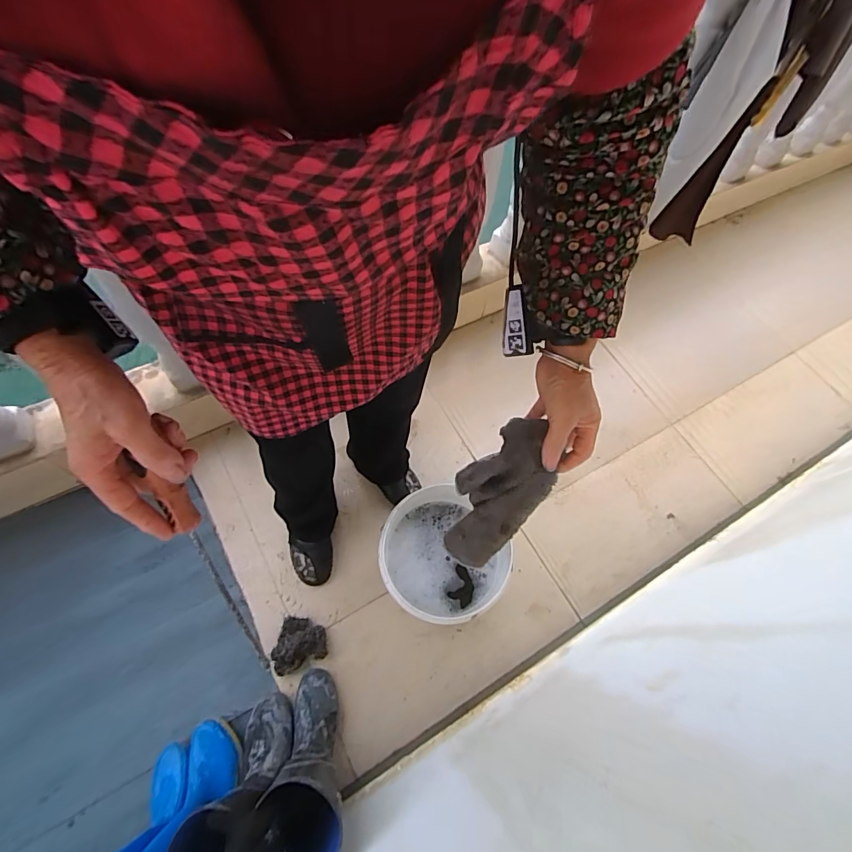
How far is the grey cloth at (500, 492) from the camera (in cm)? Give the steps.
Edges: (547, 429), (444, 536)
Physical span ~ 21.7 cm
Span in the image = sqrt((547 - 444)**2 + (536 - 429)**2) = 149 px
Focal length ~ 450 px
Depth = focal length * physical span / span in the image = 450 * 21.7 / 149 = 65.5 cm
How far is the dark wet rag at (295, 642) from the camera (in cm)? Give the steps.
Edges: (292, 615), (292, 674)
Physical span ~ 12.9 cm
Span in the image = 674 - 615 = 59 px
Depth = focal length * physical span / span in the image = 450 * 12.9 / 59 = 98.4 cm
